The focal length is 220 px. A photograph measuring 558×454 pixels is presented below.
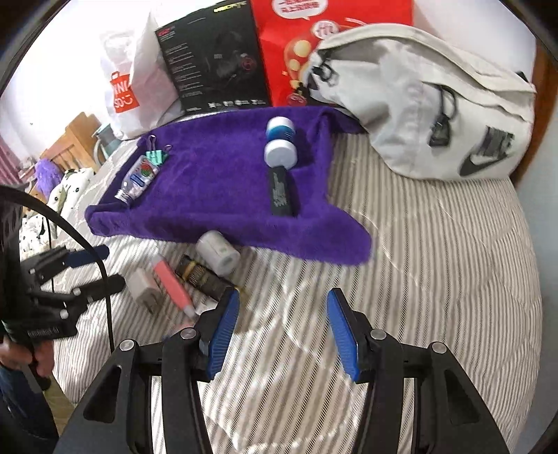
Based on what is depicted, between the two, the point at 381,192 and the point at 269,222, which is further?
the point at 381,192

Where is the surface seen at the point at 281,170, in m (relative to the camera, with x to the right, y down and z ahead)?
(-0.003, -0.076, 0.234)

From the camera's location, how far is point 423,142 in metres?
0.170

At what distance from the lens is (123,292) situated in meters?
0.198

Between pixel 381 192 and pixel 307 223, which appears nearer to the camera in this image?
pixel 307 223

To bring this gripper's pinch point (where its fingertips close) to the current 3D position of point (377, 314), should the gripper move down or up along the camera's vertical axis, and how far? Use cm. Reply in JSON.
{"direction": "down", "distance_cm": 2.8}

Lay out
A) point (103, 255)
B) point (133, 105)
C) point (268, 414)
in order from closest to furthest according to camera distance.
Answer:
point (268, 414) → point (103, 255) → point (133, 105)

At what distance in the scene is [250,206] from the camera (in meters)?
0.227

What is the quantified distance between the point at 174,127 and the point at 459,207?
1.509 feet

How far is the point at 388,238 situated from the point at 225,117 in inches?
11.48

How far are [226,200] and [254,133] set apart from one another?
13.3 centimetres

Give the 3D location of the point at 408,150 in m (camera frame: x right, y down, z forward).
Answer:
(0.134, -0.093, 0.188)

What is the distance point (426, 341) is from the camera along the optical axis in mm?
137

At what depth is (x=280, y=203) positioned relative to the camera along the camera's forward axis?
0.209 m

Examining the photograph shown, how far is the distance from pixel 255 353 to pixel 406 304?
134 millimetres

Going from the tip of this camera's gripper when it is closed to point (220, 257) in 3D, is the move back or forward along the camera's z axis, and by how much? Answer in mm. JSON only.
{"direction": "forward", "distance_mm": 46}

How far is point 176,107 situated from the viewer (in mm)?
377

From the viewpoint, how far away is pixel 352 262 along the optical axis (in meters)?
0.179

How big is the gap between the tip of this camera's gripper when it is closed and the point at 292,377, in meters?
0.074

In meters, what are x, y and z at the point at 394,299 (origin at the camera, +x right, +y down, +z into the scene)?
(0.095, 0.053, 0.162)

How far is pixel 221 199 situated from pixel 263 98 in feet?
0.766

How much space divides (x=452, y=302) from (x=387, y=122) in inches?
7.77

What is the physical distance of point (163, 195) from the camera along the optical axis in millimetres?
261

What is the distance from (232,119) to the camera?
29.5cm

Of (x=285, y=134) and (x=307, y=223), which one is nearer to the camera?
(x=307, y=223)

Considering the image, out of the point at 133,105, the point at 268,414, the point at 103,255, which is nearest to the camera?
the point at 268,414

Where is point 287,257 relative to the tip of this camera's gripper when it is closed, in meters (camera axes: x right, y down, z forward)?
(0.003, -0.018, 0.065)
